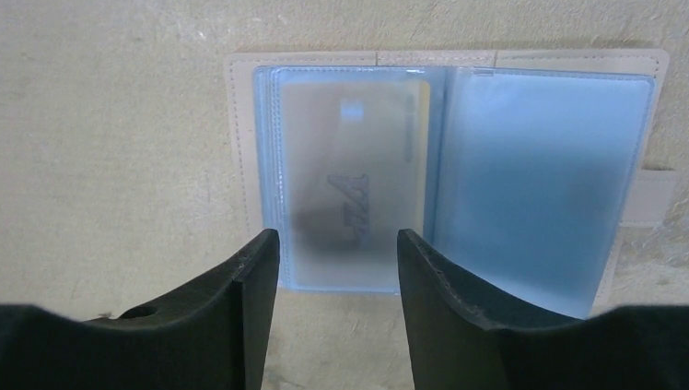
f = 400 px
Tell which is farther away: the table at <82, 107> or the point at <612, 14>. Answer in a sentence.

That's the table at <82, 107>.

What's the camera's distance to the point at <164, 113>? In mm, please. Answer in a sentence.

It's roughly 166 millimetres from the lens.

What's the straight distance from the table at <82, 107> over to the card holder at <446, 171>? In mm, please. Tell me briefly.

Roughly 155 millimetres in a straight line.

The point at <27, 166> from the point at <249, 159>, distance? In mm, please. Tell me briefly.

roughly 106 millimetres

